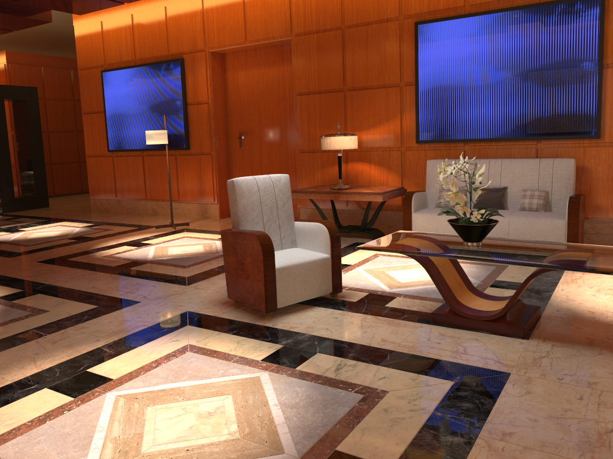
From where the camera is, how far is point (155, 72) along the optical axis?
8.76 metres

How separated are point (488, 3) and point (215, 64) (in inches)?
165

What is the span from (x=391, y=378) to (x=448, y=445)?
62 centimetres

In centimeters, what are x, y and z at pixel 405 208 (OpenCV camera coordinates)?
(112, 1, 601)

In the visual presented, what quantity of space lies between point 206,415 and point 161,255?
3.73 meters

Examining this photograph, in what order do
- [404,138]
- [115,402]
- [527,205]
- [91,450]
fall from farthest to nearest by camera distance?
[404,138], [527,205], [115,402], [91,450]

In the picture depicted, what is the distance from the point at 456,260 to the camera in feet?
12.6

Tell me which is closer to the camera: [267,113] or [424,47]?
[424,47]

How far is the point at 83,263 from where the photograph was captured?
5678mm

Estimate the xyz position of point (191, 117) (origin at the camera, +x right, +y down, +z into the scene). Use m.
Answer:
(-1.85, -1.47, 8.54)

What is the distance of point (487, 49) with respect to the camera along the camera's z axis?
5.97 m

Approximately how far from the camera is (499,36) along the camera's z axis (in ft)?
19.3

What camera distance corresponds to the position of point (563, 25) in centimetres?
554

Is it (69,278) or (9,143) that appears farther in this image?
(9,143)

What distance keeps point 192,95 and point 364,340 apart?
6.23m

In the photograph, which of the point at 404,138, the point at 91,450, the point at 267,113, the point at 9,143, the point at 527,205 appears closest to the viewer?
the point at 91,450

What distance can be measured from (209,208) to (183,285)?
4076mm

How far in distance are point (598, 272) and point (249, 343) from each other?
2.01 m

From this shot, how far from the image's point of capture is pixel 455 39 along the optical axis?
6.14 m

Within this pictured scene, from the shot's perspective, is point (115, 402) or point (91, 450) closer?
point (91, 450)

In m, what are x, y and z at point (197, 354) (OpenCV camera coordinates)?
(-0.65, 0.87, 3.14)

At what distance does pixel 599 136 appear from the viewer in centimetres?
550

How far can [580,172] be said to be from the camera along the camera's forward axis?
18.6 feet
